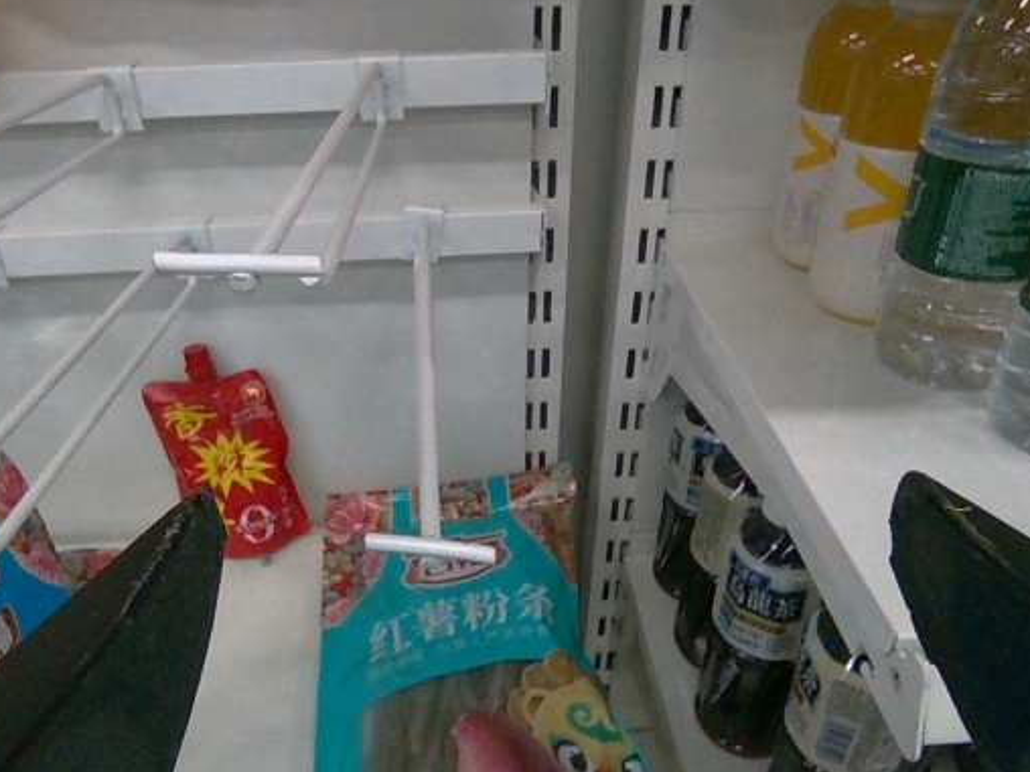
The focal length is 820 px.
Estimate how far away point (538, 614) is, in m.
0.523
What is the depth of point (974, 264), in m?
0.367
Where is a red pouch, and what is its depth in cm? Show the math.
Position in the image: (224, 436)
Endpoints: (175, 470), (285, 428)
Size in pixels = √((285 − 175)² + (470 − 428)²) = 118 px
True size ≈ 8.9 cm
Depth = focal length × true size ÷ size in pixels = 820 × 8.9 ÷ 118 = 61.8 cm
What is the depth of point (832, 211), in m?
0.449
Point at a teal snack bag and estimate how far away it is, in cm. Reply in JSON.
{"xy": [463, 698], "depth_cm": 47.8}
